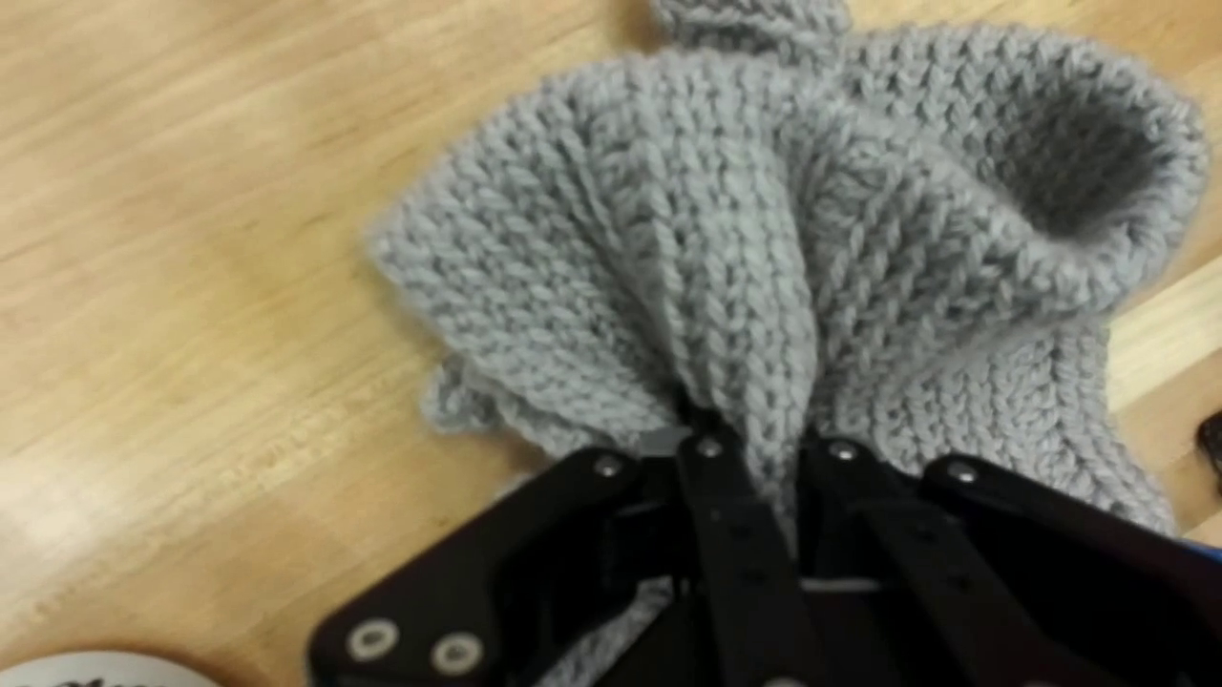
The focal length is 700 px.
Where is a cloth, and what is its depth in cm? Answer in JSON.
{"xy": [706, 211], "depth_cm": 12.9}
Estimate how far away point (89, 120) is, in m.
0.134
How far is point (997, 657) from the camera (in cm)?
7.2
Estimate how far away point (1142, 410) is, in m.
0.206
